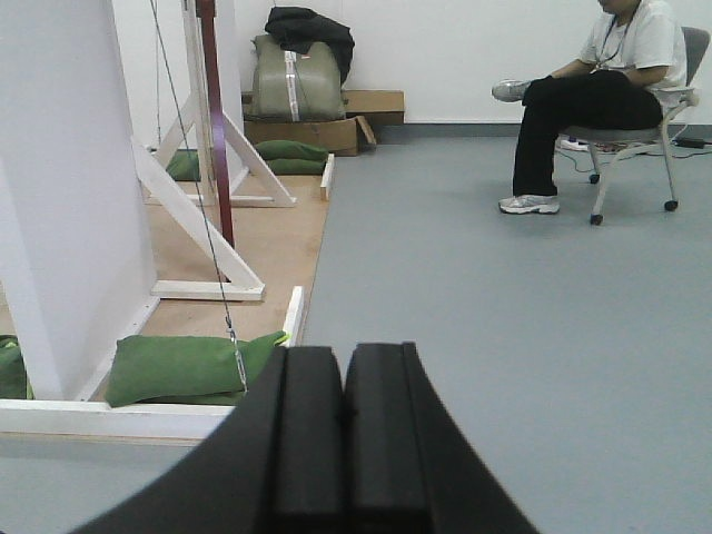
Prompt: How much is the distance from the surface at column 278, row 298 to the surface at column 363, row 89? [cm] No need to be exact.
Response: 254 cm or so.

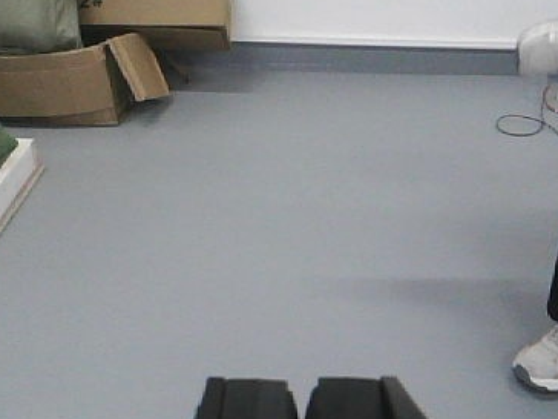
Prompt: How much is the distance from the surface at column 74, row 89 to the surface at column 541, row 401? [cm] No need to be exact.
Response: 162 cm or so.

